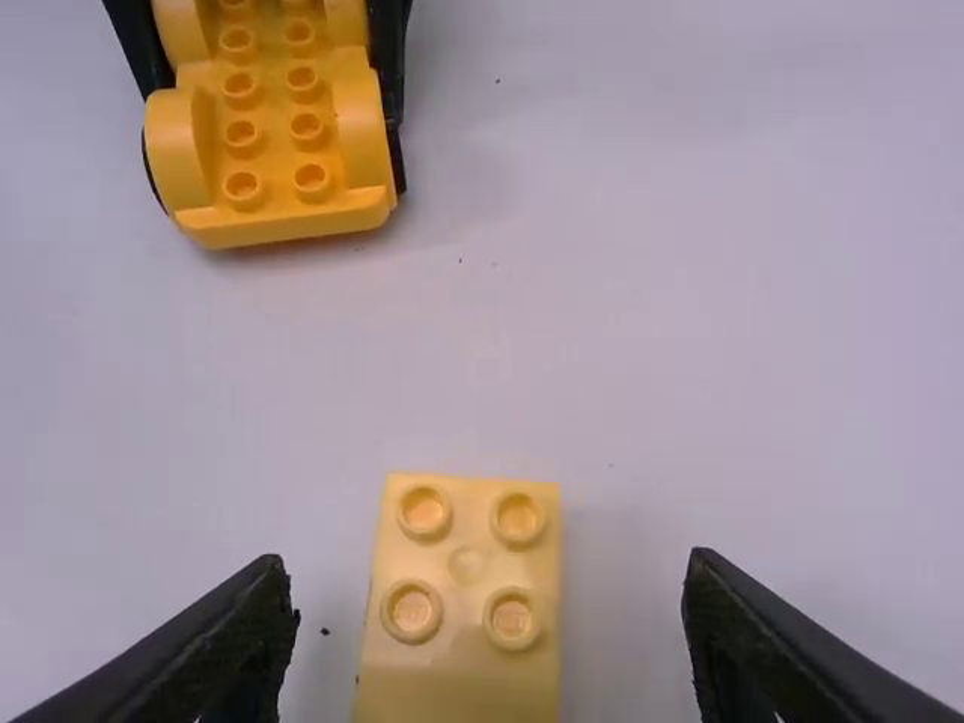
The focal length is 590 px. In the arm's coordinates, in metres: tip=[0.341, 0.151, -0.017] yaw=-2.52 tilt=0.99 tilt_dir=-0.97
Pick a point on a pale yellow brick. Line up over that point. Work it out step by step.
Pale yellow brick: at (463, 601)
Spot straight below the gripper: (488, 588)
Error right in the image ≈ -0.004 m
Error up in the image ≈ -0.002 m
Image right, in the arm's axes = (cos(yaw), sin(yaw)) = (cos(-2.52), sin(-2.52)) = (-0.813, -0.582)
Image up, in the arm's axes = (-sin(yaw), cos(yaw)) = (0.582, -0.813)
Move = error right × image right + error up × image up = -0.004 × (-0.813, -0.582) + (-0.002) × (0.582, -0.813) = (0.002, 0.004) m
Goal = tip + move = (0.341, 0.151) + (0.002, 0.004) = (0.343, 0.155) m
Length of the move = √(0.002² + 0.004²) = 0.004 m
Lined up to begin with (within 0.02 m)? 0.004 < 0.02, so yes
